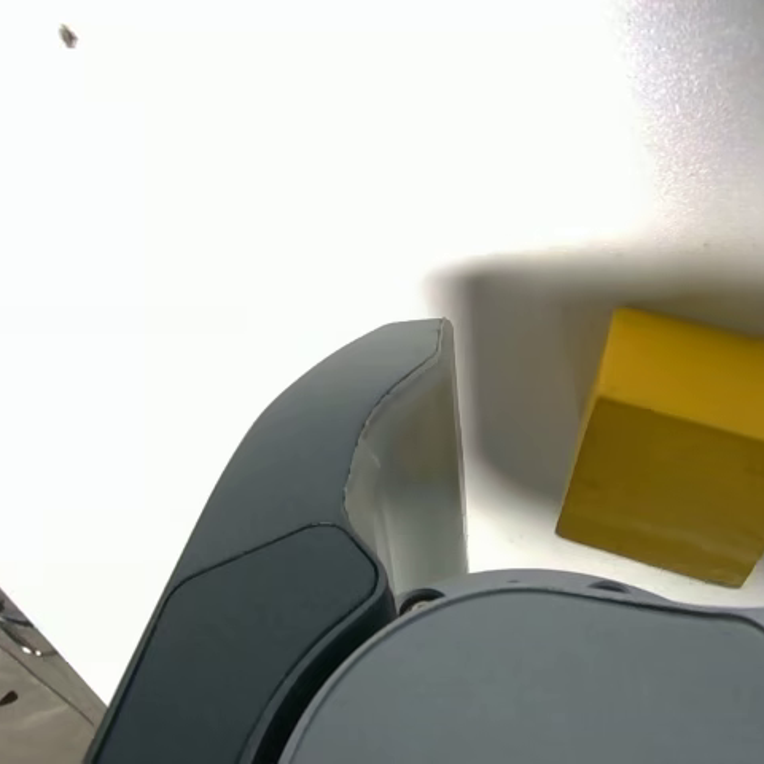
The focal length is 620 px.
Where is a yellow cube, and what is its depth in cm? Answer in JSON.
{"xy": [699, 452], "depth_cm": 11.1}
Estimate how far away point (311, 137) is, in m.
0.144
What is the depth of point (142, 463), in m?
0.244
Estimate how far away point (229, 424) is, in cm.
21.3
